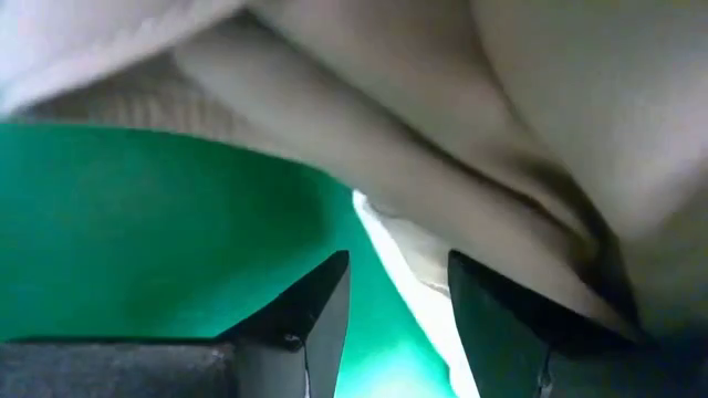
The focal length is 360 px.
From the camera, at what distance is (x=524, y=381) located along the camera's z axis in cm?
6.3

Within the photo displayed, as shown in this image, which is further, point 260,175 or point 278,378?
point 260,175

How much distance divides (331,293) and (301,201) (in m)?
0.046

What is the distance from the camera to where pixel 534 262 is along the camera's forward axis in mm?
70

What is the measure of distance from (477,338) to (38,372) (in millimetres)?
78

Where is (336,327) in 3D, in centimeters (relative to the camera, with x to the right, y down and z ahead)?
(-0.5, 2.9, 8.3)

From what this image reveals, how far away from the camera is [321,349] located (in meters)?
0.068

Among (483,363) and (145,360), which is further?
(483,363)

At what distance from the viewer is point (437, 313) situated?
0.119 metres

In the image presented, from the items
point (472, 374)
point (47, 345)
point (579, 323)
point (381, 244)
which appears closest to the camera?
point (47, 345)

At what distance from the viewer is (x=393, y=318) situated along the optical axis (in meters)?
0.138

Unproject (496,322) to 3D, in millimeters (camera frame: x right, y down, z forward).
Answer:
(28, 24, 73)

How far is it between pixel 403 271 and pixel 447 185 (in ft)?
0.154

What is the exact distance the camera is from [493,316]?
7.4cm

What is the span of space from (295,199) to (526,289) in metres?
0.070

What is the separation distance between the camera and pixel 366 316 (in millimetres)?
131

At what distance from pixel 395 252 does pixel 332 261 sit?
27mm

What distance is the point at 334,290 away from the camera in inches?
3.04

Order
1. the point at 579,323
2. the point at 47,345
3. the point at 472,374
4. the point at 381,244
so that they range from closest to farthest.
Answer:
the point at 47,345 → the point at 579,323 → the point at 472,374 → the point at 381,244

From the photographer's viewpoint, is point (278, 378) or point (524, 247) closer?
point (278, 378)

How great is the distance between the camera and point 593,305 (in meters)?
0.064

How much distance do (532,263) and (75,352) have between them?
7.2 cm

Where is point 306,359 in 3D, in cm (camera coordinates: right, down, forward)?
(-0.8, 2.5, 5.8)
